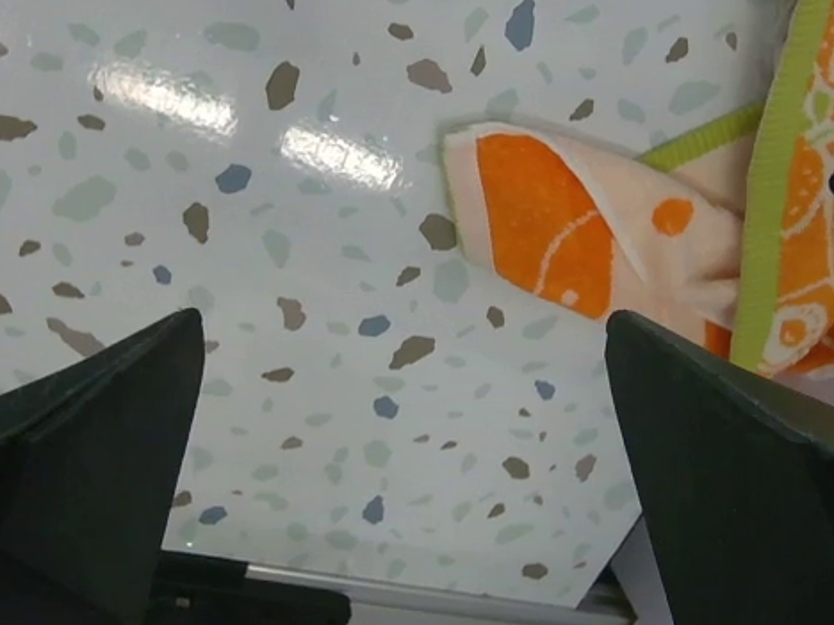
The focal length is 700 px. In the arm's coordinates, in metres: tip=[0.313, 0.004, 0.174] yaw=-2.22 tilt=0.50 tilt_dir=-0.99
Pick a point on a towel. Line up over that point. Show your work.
Towel: at (758, 234)
Going straight down, the gripper lands at: (338, 129)
Offset right in the picture ~ 0.193 m
Offset up in the picture ~ -0.052 m
Picture right, in the arm's axes = (cos(yaw), sin(yaw)) = (cos(-2.22), sin(-2.22)) = (-0.605, -0.797)
Picture up, in the arm's axes = (-sin(yaw), cos(yaw)) = (0.797, -0.605)
Move = offset right * picture right + offset up * picture up = 0.193 * (-0.605, -0.797) + (-0.052) * (0.797, -0.605) = (-0.158, -0.122) m
Goal = tip + move = (0.313, 0.004) + (-0.158, -0.122) = (0.155, -0.118) m
Distance to move = sqrt((-0.158)**2 + (-0.122)**2) = 0.200 m
Lined up before the move (within 0.02 m)? 0.200 >= 0.02, so no
